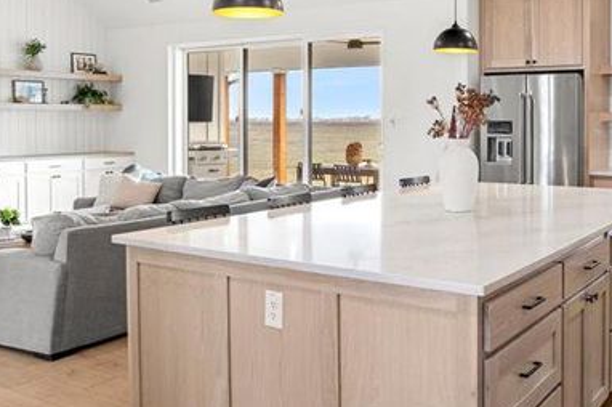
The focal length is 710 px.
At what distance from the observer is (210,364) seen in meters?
2.64

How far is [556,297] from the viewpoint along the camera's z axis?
8.07 feet

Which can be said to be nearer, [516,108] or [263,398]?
[263,398]

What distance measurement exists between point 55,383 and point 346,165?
4.59m

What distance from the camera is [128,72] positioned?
32.5ft

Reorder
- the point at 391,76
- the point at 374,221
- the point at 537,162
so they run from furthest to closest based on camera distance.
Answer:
the point at 391,76 → the point at 537,162 → the point at 374,221

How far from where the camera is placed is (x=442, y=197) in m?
3.55

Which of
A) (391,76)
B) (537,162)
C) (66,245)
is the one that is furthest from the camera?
(391,76)

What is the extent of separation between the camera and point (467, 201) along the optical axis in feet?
10.8

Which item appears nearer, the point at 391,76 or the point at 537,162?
the point at 537,162

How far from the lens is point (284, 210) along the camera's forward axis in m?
3.48

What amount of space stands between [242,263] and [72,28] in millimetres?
8159

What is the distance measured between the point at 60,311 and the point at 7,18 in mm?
5940

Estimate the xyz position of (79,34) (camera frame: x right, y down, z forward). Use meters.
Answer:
(-2.91, -2.26, 9.81)

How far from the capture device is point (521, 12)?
19.1 ft

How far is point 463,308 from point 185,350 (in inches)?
45.6

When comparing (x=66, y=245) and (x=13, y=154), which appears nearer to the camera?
(x=66, y=245)

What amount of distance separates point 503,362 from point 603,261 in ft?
3.57

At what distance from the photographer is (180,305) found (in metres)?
2.71

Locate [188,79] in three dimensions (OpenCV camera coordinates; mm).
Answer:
(-1481, -1645, 9531)

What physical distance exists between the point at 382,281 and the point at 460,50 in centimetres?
282

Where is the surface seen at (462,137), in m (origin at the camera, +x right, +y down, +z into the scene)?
(0.74, -0.31, 3.24)

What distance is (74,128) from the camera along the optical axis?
9.88m
